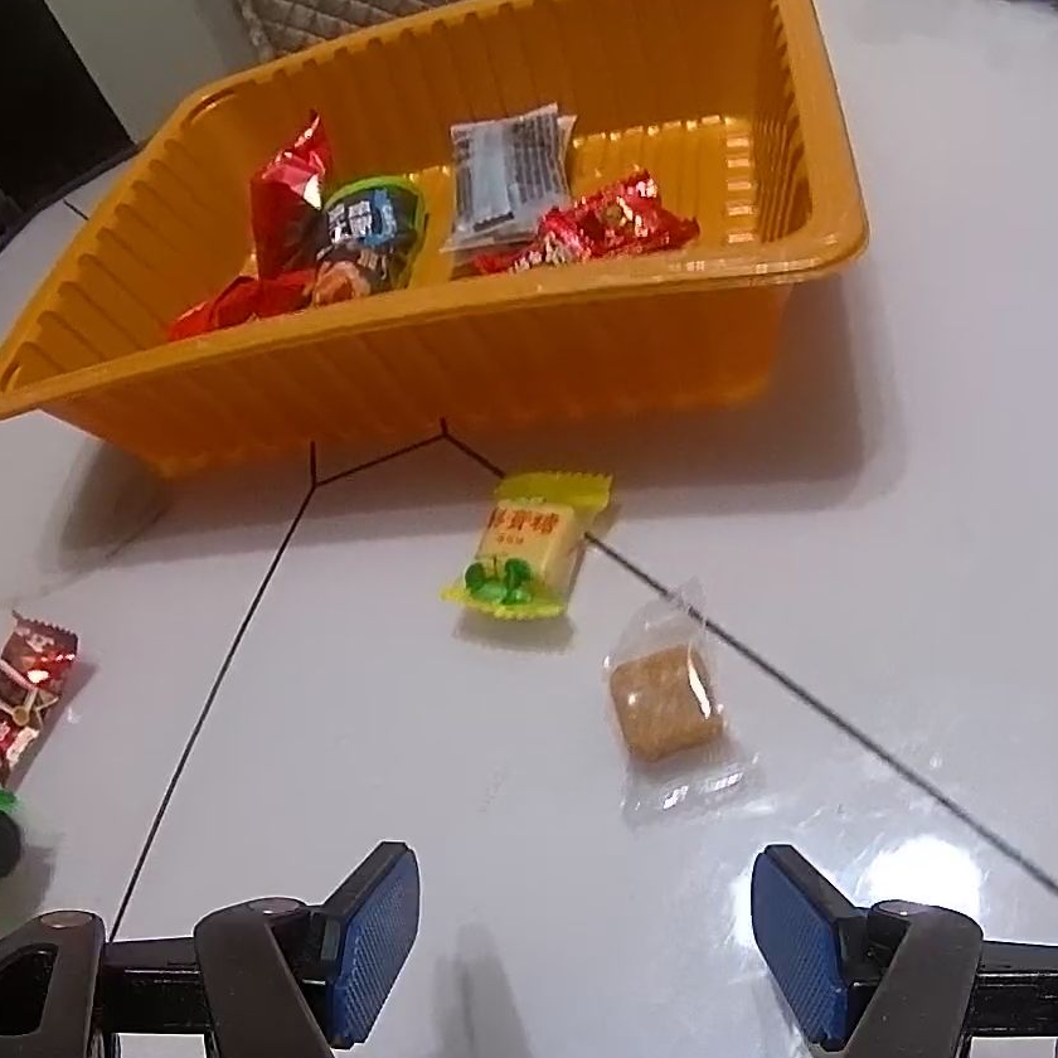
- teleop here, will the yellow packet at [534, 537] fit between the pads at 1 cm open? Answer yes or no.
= No
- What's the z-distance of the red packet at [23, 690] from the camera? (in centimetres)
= 26.1
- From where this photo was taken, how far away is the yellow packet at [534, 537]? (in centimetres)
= 23.5
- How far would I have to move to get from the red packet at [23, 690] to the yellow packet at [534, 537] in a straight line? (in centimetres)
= 17.3
